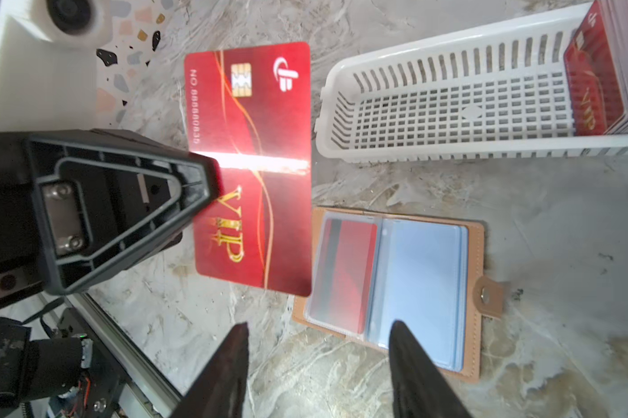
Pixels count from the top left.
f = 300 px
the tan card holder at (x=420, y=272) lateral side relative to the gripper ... right
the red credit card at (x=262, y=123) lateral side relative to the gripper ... left
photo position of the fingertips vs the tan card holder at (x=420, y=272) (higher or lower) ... lower
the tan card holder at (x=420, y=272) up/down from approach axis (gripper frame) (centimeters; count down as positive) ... 9.0
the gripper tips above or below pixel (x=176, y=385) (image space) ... above
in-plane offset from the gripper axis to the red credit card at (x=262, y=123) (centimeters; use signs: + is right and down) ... (-2.2, -5.2)
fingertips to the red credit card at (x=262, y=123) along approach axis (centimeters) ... 4.4
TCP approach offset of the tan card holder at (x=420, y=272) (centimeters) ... 11.9
